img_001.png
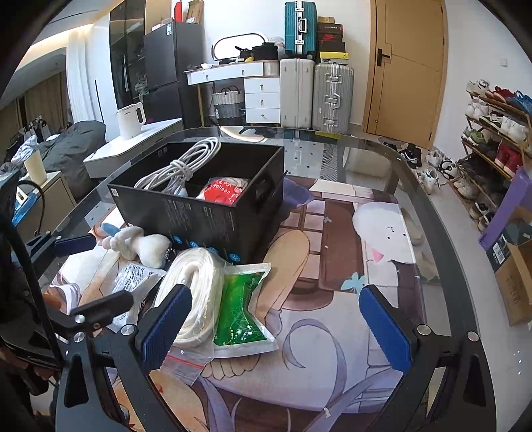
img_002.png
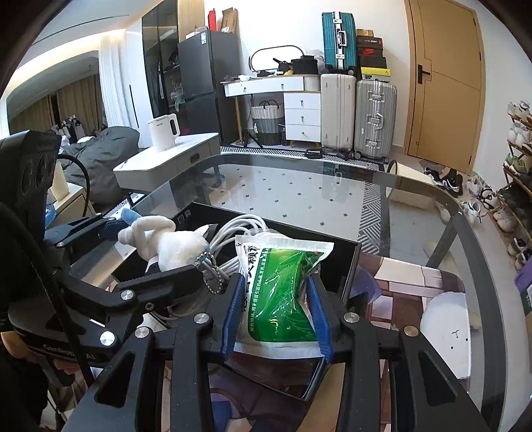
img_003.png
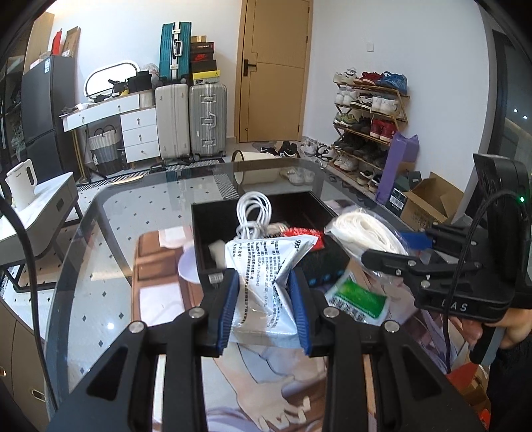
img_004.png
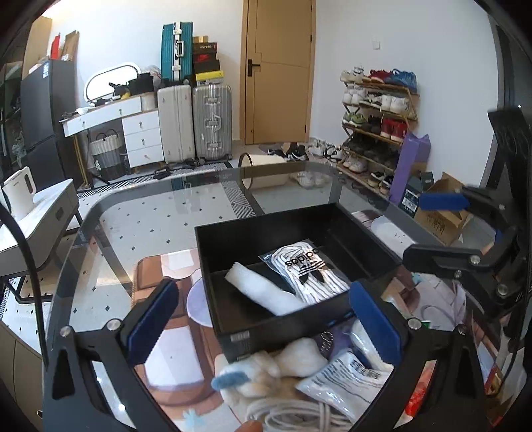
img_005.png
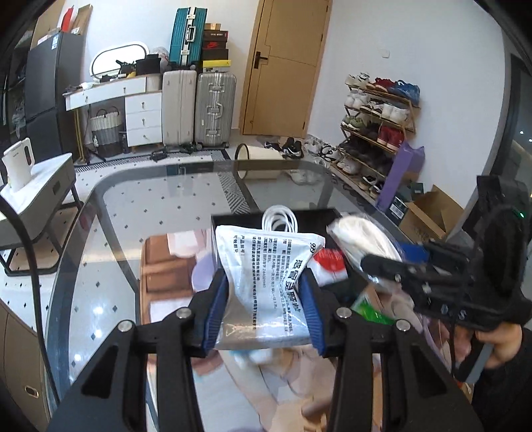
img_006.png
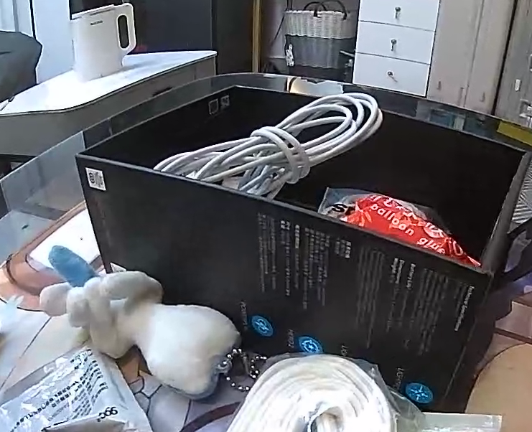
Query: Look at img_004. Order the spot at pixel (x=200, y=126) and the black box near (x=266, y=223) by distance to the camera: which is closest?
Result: the black box near (x=266, y=223)
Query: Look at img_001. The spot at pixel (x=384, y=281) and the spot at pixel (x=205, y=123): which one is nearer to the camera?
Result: the spot at pixel (x=384, y=281)
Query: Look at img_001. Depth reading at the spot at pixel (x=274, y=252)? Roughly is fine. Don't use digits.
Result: eight inches
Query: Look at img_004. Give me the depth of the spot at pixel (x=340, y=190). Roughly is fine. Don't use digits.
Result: eighteen inches
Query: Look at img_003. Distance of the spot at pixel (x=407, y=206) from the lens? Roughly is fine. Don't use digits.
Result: forty-five inches
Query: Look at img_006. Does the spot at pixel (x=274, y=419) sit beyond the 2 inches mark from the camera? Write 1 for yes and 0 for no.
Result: 1
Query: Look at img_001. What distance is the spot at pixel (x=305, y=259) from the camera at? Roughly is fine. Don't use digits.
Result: eight inches
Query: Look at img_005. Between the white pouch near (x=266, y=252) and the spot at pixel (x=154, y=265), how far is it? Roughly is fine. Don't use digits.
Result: eight inches
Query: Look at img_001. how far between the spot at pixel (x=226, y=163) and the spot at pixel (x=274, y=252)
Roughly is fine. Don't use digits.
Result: five inches
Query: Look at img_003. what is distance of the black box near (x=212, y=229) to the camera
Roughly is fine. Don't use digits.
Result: eleven inches
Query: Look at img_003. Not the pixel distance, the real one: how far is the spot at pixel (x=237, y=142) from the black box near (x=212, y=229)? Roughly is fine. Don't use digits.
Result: ninety-two inches
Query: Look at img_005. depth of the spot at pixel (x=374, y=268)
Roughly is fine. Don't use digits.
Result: six inches
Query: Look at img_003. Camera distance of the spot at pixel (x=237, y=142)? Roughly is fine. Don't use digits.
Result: ninety-four inches
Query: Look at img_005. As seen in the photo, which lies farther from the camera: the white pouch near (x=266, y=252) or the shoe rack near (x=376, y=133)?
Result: the shoe rack
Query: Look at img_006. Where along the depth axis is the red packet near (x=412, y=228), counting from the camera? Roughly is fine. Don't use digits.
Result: seven inches
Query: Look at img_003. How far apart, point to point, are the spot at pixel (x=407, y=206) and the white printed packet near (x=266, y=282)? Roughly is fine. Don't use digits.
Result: fifty-six inches
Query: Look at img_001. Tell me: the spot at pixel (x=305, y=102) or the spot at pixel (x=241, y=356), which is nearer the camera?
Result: the spot at pixel (x=241, y=356)
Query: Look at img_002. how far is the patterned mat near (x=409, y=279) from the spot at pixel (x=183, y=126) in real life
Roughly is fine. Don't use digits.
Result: one hundred nine inches
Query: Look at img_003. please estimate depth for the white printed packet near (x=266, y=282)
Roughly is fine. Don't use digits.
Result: five inches
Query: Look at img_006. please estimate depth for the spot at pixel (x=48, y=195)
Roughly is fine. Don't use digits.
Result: thirteen inches
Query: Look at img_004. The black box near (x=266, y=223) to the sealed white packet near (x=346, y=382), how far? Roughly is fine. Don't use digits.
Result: seven inches
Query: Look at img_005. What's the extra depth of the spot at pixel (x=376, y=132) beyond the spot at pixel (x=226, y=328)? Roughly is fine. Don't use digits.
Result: fifty-one inches
